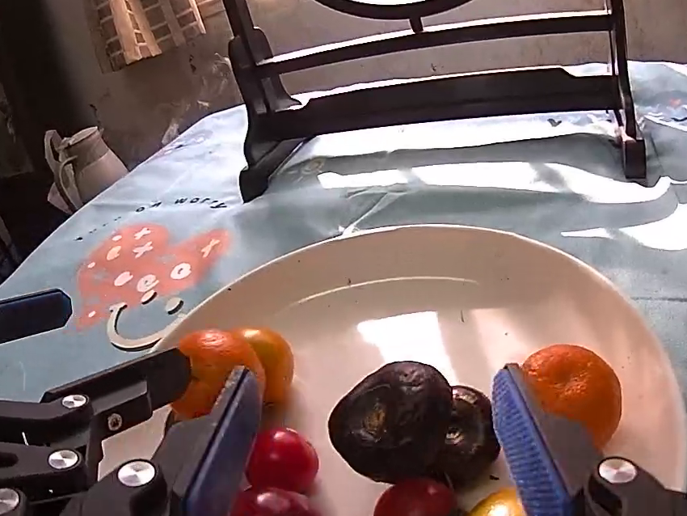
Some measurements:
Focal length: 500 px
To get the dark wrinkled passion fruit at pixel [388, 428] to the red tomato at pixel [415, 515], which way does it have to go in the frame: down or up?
Down
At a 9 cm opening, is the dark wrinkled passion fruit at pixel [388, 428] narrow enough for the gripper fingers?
Yes
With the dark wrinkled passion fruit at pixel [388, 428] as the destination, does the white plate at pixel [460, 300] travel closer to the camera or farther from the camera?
Closer
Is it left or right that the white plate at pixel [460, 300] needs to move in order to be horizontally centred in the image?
Left
